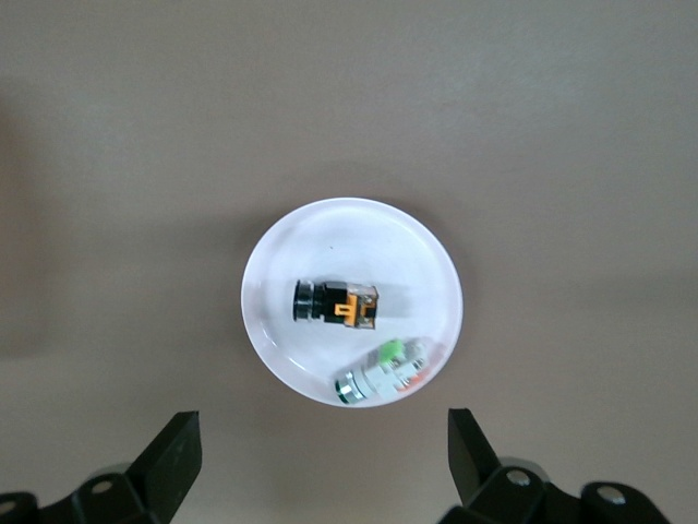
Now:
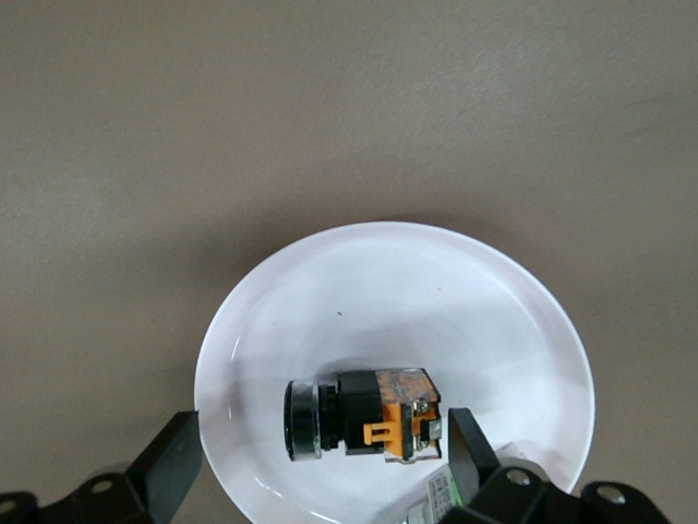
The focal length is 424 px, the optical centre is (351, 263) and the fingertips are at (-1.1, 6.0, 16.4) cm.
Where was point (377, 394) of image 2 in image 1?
[345, 290]
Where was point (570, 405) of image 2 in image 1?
[451, 317]
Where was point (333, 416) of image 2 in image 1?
[320, 300]
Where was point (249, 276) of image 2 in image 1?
[282, 220]
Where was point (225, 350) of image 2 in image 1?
[261, 262]
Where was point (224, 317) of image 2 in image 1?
[264, 242]
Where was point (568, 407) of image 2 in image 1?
[450, 318]
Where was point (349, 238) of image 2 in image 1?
[341, 205]
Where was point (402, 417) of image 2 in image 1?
[357, 303]
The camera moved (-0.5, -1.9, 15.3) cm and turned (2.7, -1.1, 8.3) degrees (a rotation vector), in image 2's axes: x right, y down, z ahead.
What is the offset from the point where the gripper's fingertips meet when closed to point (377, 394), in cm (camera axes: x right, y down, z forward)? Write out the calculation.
In image 1: (345, 290)
Lens distortion: small
Without the rotation = (345, 290) rotated by (-2.7, 1.1, -8.3) degrees = (359, 310)
Parallax in y = 310 − 394 = -84 px
Pixels from centre = 310 − 263 = 47 px
Depth = (focal length × move down − pixels from centre × move ahead) / parallax = (424 × (-1.9) − 47 × 15.3) / (-84) = (-805.6 − 719.1) / (-84) = -1524.7 / (-84) = 18.2 cm
Right of the camera = (x − centre x) × depth / focal length = (377 − 351) × 18.2 / 424 = 1.1 cm
Down from the camera = (y − centre y) × depth / focal length = (394 − 263) × 18.2 / 424 = 5.6 cm
Offset = (right, down, depth) − fingertips = (1.1, 5.6, 18.2) − (-1.1, 6.0, 16.4) = (2.2, -0.4, 1.8) cm
Between the fingers? no
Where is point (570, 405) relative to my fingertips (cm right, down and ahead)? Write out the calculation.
In image 1: (451, 317)
Lens distortion: small
Without the rotation = (451, 317) rotated by (-2.7, 1.1, -8.3) degrees = (469, 322)
Parallax in x = 469 − 570 = -101 px
Pixels from centre = 469 − 351 = 118 px
Depth = (focal length × move right − pixels from centre × move ahead) / parallax = (424 × (-0.5) − 118 × 15.3) / (-101) = (-212 − 1805.4) / (-101) = -2017.4 / (-101) = 20.0 cm
Right of the camera ≈ 10.5 cm
Down from the camera ≈ 6.8 cm
Offset = (right, down, depth) − fingertips = (10.5, 6.8, 20.0) − (-1.1, 6.0, 16.4) = (11.6, 0.8, 3.6) cm
Between the fingers? no
